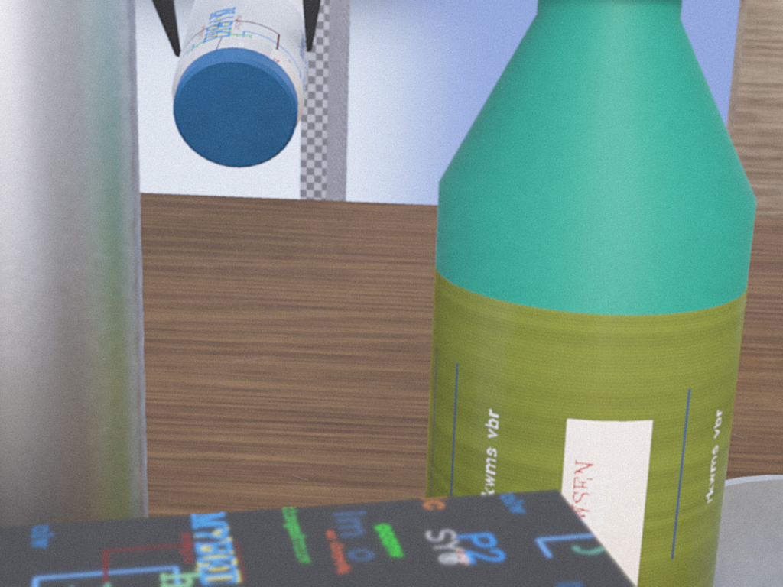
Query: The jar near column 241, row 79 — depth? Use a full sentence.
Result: The camera is separated from the jar near column 241, row 79 by 63.4 centimeters.
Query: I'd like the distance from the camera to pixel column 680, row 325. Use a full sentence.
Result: Pixel column 680, row 325 sits 21.9 centimeters from the camera.
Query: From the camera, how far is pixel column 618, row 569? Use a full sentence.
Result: Pixel column 618, row 569 sits 12.9 centimeters from the camera.
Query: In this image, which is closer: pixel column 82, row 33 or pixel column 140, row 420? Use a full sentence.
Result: Pixel column 82, row 33 and pixel column 140, row 420 differ in depth, and the closer of them is pixel column 82, row 33.
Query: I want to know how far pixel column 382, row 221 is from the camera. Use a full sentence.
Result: The z-distance from the camera to pixel column 382, row 221 is 71.0 centimeters.
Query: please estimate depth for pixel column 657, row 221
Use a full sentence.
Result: Looking through the camera, pixel column 657, row 221 is about 21.2 centimeters away.
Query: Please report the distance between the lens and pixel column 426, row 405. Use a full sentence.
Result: Measured from the camera, pixel column 426, row 405 is 43.8 centimeters away.
